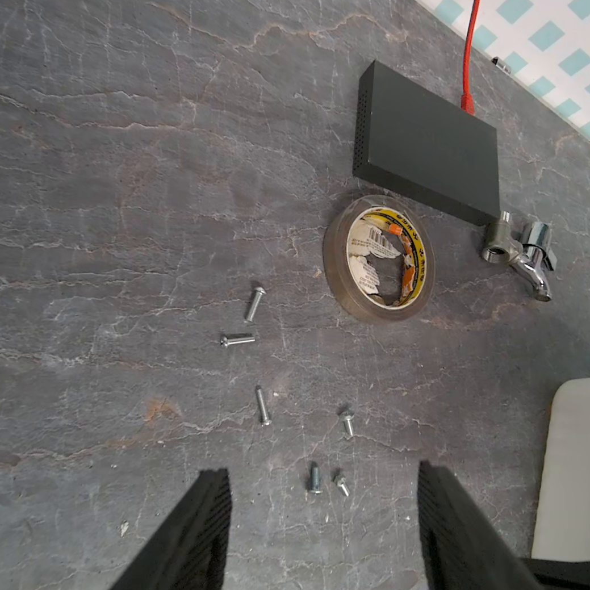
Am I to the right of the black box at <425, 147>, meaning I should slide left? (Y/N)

N

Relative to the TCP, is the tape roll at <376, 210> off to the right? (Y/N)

Y

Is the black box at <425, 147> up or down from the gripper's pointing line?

up

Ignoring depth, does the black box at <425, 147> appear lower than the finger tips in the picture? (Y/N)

N

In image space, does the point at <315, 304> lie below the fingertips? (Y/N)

N

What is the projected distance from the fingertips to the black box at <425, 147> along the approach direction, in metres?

0.298

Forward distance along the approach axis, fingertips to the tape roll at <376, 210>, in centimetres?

24.3

